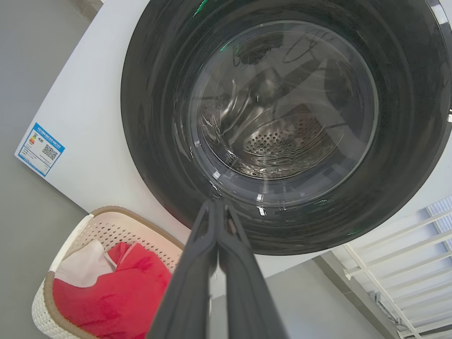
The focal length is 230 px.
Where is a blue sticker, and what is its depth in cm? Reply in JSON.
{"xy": [41, 151], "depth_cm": 43.3}
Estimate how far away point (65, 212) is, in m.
0.469
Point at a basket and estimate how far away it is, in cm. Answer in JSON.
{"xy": [112, 225], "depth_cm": 43.8}
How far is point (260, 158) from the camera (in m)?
0.421
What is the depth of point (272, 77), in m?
0.345
